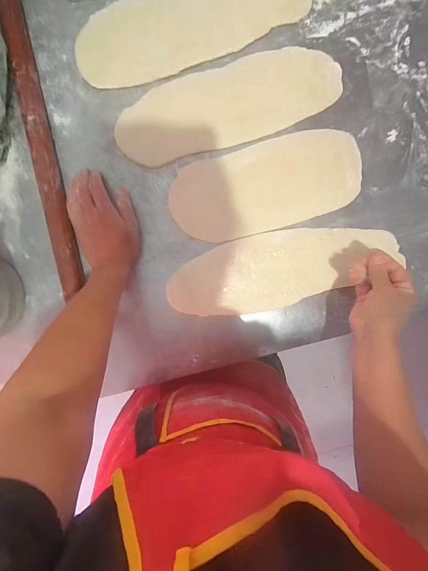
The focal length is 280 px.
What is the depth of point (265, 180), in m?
0.419
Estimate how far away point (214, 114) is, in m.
0.404
